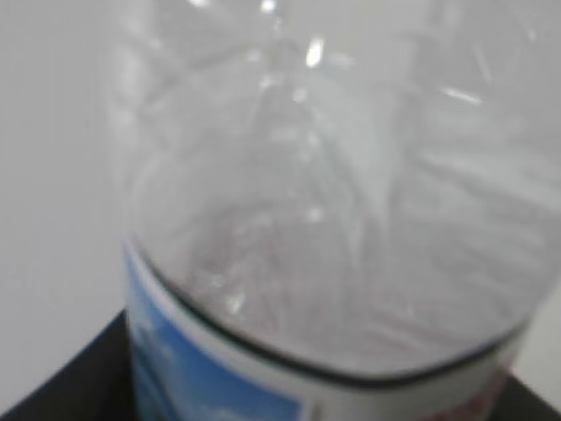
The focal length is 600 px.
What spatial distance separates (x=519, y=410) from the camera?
3.33 inches

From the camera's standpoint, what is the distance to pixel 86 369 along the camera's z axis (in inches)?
3.58

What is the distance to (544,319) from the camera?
1.009ft

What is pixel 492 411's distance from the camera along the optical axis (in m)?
0.08

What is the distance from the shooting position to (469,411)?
3.49 inches

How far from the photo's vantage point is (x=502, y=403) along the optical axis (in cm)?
8.6

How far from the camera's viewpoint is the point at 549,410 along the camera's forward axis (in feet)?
0.28
